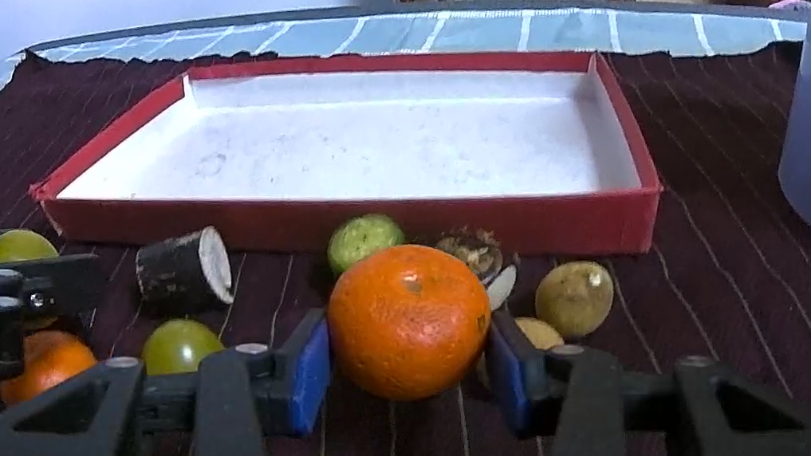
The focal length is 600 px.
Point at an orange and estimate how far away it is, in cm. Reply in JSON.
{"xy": [407, 318], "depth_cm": 12.9}
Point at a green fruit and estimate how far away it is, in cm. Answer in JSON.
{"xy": [177, 347], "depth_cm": 19.2}
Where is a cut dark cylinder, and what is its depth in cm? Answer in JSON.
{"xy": [181, 275], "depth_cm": 23.6}
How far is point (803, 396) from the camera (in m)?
0.168
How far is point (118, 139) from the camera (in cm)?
36.9
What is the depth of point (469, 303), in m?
0.134
